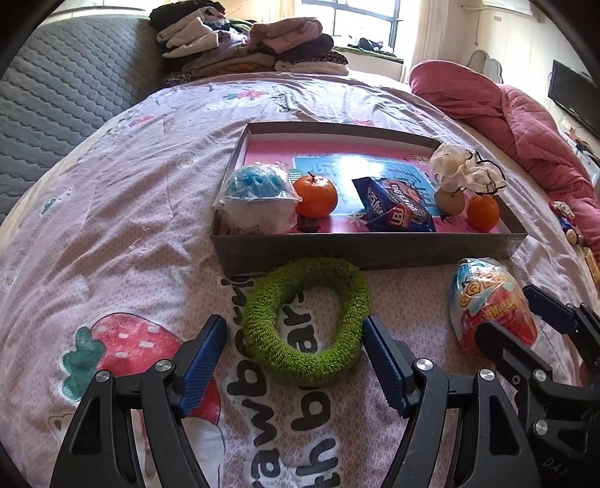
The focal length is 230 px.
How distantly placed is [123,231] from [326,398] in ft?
0.689

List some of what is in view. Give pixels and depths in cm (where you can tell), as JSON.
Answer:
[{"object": "green fuzzy ring", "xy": [306, 319]}, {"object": "bag", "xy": [491, 304], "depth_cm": 9.3}, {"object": "grey tray", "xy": [368, 251], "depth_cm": 14.3}, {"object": "pink quilt", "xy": [506, 109]}]

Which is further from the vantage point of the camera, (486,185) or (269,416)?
(486,185)

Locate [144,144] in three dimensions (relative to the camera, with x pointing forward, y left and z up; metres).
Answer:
(0.294, 0.256, 0.191)

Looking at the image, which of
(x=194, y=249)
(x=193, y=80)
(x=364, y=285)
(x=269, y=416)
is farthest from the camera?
(x=193, y=80)

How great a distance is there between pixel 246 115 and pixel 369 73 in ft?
8.900

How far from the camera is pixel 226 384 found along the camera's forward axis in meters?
0.104

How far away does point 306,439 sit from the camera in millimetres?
90

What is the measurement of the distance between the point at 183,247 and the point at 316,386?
138 millimetres

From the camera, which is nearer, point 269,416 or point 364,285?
point 269,416

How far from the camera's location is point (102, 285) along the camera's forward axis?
0.137m

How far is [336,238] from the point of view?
0.133 meters

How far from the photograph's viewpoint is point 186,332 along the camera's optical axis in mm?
122

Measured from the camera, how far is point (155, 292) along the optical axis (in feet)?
0.461

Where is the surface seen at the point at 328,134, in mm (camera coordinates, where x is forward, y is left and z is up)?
(291, -45, 172)

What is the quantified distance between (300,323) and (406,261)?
0.289 feet

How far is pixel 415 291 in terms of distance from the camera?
0.145m

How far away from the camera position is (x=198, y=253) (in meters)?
0.164
